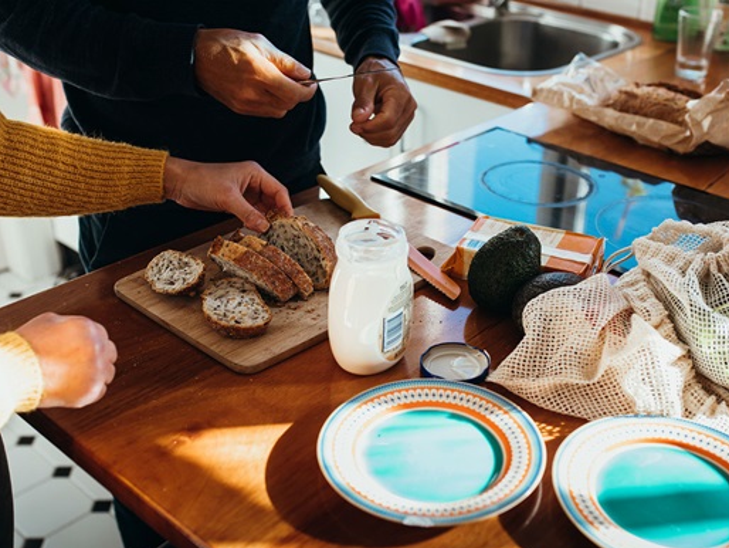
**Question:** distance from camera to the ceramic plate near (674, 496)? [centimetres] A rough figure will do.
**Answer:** 113 centimetres

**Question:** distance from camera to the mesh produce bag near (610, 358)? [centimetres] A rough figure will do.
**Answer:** 123 centimetres

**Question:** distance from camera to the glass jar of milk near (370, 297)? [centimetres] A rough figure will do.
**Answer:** 122 centimetres

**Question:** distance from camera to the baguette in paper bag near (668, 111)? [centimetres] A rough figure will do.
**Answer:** 178 centimetres

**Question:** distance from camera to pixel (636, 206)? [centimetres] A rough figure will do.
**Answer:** 163 centimetres

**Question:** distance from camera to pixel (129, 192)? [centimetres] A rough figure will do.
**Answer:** 139 centimetres

